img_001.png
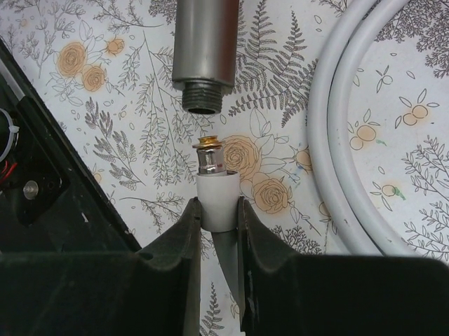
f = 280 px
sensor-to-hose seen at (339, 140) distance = 191 mm
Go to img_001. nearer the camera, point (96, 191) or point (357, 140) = Point (357, 140)
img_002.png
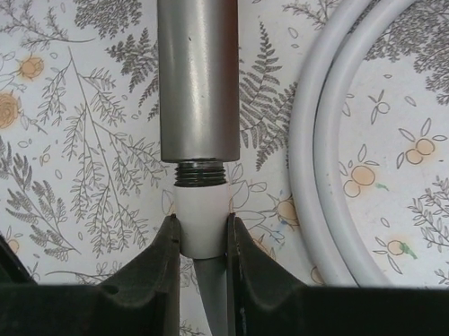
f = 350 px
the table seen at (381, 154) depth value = 204 mm
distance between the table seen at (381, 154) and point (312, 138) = 40 mm
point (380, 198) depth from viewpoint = 200 mm
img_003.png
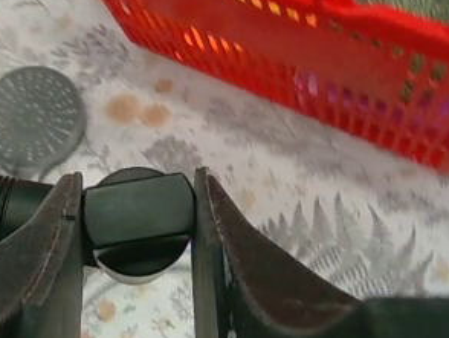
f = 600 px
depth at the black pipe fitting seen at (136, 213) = 133 mm
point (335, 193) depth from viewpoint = 597 mm
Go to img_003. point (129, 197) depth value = 134 mm
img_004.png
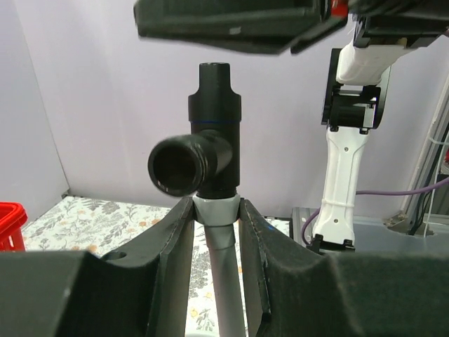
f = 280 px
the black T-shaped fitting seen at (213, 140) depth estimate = 115 mm
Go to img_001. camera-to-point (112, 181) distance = 258 mm
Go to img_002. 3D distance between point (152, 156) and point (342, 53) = 131 mm
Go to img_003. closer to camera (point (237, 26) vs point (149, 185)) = Point (149, 185)
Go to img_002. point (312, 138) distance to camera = 205 mm
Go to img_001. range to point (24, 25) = 320 mm
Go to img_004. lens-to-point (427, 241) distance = 676 mm
